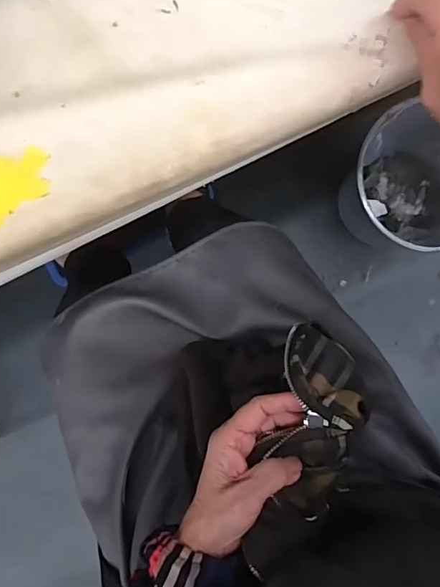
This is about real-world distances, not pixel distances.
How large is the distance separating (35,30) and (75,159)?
86mm

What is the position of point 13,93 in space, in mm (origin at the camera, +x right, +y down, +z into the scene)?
(-132, -128, 293)

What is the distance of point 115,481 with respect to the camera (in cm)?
40.8

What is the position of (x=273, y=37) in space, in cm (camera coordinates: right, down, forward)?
(3.5, -16.5, 28.9)

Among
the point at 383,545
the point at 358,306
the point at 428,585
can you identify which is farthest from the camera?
the point at 358,306

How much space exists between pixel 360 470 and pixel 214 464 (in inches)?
6.28

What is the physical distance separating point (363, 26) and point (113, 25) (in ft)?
0.527

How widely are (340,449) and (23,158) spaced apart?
0.289m

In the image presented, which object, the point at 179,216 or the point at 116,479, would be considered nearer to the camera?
the point at 116,479

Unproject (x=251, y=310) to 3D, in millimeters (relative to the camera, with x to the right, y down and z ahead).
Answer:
(30, 16, 418)

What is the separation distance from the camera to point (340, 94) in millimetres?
291

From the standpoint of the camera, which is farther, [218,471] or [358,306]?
[358,306]

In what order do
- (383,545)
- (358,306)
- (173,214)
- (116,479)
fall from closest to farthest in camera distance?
(383,545)
(116,479)
(173,214)
(358,306)

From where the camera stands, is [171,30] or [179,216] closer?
[171,30]

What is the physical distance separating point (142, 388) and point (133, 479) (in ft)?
0.265

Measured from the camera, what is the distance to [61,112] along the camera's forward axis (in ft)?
0.956

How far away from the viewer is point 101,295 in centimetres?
46.5

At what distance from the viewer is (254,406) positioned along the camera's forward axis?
0.321 metres

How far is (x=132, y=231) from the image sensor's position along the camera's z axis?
0.760 m

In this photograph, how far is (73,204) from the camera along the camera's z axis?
0.293 metres

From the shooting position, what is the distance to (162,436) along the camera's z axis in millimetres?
438

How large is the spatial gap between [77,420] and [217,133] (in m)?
0.298

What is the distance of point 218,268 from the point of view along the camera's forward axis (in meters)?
0.436
